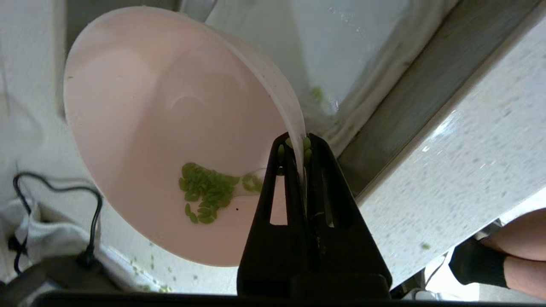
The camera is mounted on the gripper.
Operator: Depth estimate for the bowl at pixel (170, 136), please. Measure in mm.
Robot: About 181 millimeters
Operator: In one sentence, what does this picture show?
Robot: A black gripper holds the rim of a pale pink bowl with small chopped green pieces inside, above a speckled light countertop.
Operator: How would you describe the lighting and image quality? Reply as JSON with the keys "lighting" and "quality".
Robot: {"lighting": "uneven, with shadows and a bright area at the right", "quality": "slightly soft, but the main objects are clear"}
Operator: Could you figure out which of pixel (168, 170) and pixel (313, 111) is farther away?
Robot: Pixel (313, 111)
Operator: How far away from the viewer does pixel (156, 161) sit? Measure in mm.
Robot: About 181 millimeters
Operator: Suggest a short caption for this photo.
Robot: Gripper holding a bowl of chopped greens
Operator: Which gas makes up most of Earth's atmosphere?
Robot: Nitrogen
